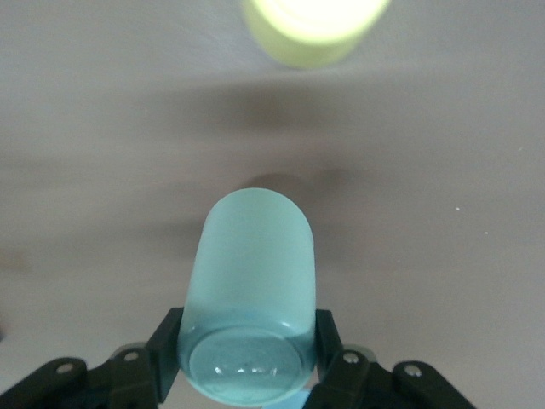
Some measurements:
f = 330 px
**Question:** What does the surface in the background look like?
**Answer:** It is a smooth, greyish surface with soft darker smudges or shadows and a few tiny light specks.

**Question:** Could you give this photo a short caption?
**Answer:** Gripper holding a light blue cup

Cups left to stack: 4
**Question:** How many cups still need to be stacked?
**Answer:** There are 4 cups left to stack.

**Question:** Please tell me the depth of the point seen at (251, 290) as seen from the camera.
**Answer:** Approx. 131 millimetres

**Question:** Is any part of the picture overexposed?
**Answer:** Yes, the yellowish object at the top

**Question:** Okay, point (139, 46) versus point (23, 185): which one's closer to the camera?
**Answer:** Point (139, 46)

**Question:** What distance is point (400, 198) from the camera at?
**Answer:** Approx. 231 millimetres

